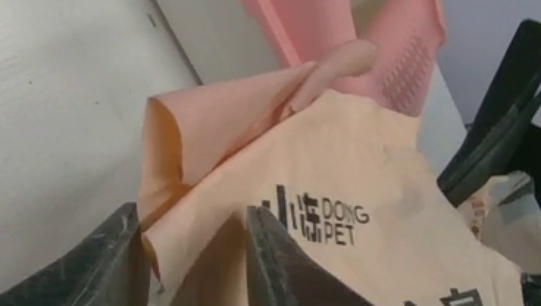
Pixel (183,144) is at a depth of 5.7 inches.
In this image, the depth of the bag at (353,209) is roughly 7.8 inches.
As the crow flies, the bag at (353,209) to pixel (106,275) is 4.4 inches.
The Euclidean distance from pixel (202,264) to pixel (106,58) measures 9.4 inches.
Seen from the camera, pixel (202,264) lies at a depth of 5.7 inches.
